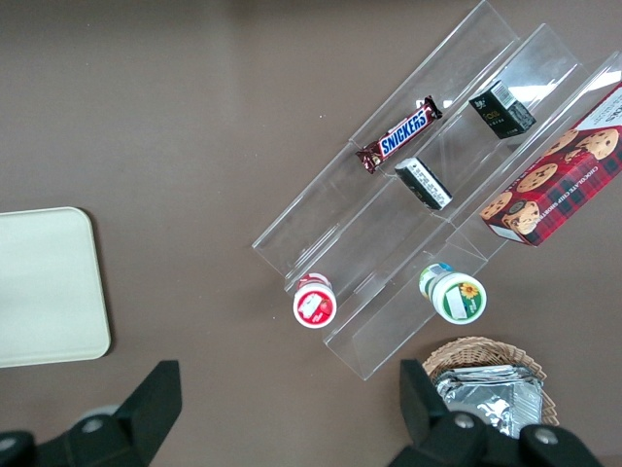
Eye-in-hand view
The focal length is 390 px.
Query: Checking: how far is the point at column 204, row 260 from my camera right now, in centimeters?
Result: ~62.6 centimeters.
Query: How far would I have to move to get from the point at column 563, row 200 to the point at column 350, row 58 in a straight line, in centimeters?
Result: ~36.9 centimeters.
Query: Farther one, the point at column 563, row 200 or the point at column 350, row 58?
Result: The point at column 350, row 58.
